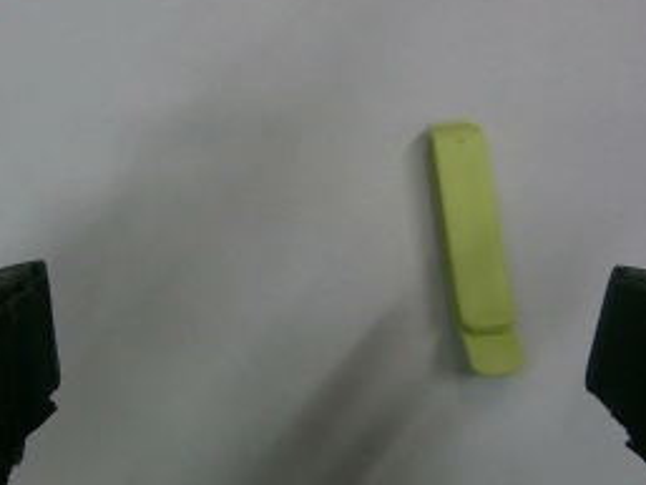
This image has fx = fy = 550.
### Looking at this photo, what's the depth of pixel (x=486, y=292) in centimetres? Tell me briefly.
In this image, the depth of pixel (x=486, y=292) is roughly 13.9 cm.

### Which one's further back, the yellow-green clip or pixel (x=310, y=23)? Tell me briefly.
Of the yellow-green clip and pixel (x=310, y=23), the one farther from the camera is pixel (x=310, y=23).

